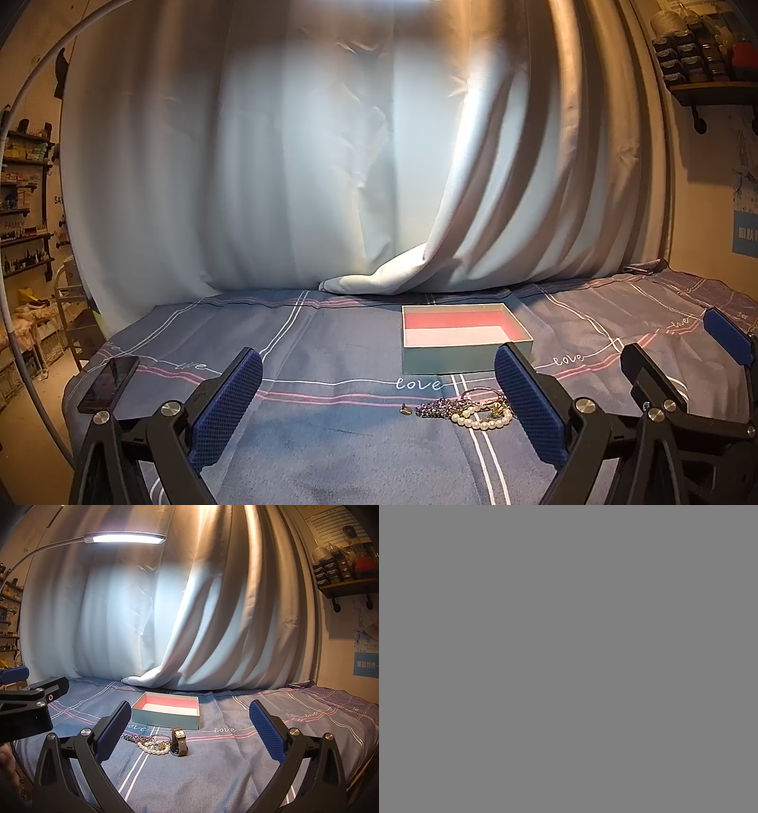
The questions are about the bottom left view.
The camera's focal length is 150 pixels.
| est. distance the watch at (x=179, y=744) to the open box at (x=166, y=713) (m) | 0.132 |
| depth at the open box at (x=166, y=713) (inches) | 15.1 |
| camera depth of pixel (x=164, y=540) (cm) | 28.7 |
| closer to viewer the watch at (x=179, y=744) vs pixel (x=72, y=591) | watch at (x=179, y=744) |
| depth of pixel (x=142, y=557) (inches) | 21.8 |
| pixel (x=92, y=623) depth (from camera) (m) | 0.579 |
